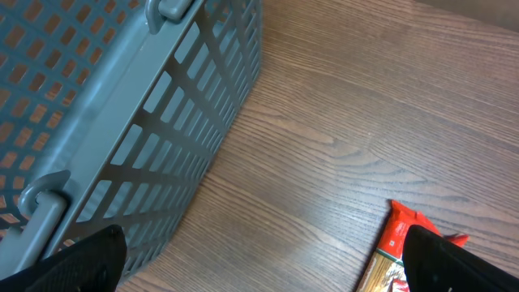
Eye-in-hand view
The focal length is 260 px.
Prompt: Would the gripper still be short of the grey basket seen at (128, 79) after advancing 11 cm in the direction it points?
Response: No.

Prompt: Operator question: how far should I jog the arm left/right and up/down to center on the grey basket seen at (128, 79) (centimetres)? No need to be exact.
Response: left by 7, then up by 4

